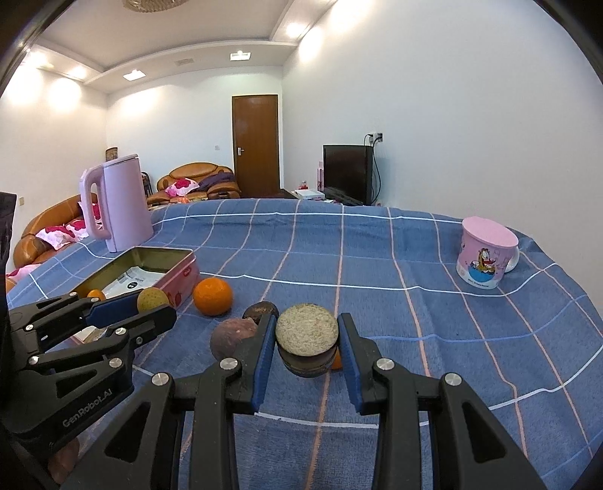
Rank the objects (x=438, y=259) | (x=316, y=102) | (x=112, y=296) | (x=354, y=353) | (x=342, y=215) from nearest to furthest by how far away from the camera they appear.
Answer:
1. (x=354, y=353)
2. (x=112, y=296)
3. (x=438, y=259)
4. (x=342, y=215)
5. (x=316, y=102)

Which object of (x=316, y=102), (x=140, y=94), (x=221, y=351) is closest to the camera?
(x=221, y=351)

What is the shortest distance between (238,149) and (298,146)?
133.2 cm

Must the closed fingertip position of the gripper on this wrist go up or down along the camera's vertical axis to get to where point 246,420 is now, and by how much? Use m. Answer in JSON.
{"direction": "down", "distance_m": 0.082}

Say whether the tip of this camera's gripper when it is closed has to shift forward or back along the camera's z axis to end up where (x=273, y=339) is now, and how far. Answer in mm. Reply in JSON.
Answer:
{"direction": "back", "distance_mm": 22}

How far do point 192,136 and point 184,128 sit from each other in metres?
0.24

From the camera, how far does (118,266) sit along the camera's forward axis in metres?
0.28

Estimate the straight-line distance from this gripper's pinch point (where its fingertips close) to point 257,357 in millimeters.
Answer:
50

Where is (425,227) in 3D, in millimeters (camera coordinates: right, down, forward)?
(218, -58, 374)

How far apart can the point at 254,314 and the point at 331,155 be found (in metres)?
1.97

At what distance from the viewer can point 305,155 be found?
2985 mm

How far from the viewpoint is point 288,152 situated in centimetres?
374.9

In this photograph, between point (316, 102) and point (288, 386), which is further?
point (316, 102)

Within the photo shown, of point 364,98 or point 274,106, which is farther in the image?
point 274,106

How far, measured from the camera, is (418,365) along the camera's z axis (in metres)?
0.17

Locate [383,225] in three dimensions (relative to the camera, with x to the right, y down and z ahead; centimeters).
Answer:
(14.1, -6.1, 39.1)

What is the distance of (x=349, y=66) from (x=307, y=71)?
1179mm

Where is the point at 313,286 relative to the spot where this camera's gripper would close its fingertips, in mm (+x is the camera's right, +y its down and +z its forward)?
(11, -2, 167)

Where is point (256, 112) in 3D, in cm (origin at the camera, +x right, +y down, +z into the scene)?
(-88.0, -273.9, 363.0)

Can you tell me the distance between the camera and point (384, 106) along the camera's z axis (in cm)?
130.6

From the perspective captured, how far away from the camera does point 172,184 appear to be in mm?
3168

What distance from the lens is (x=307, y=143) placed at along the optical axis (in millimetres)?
2812

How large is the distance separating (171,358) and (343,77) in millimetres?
2397

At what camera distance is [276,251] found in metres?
0.39

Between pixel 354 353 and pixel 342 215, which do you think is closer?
pixel 354 353

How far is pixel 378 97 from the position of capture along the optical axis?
133.8 cm

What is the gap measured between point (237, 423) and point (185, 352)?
0.09m
